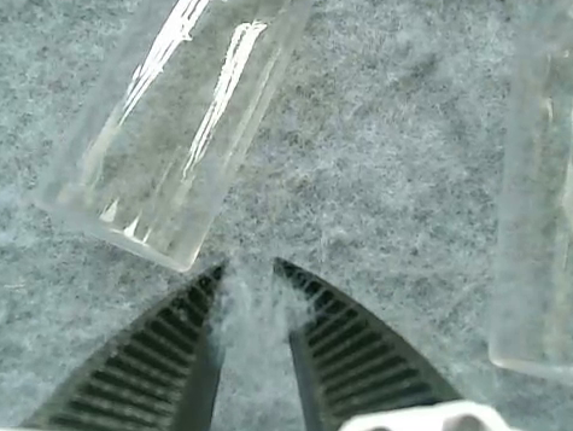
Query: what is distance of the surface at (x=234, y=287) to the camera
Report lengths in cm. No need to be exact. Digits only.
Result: 13
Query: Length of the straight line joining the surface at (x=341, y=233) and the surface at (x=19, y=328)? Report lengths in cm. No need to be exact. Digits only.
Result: 9
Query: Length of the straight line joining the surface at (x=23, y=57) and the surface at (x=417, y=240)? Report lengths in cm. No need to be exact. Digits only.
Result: 13
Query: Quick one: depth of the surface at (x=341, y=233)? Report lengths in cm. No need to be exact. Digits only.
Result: 15
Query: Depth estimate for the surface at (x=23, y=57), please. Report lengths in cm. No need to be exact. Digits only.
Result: 17
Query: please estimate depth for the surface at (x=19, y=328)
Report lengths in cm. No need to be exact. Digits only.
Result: 15
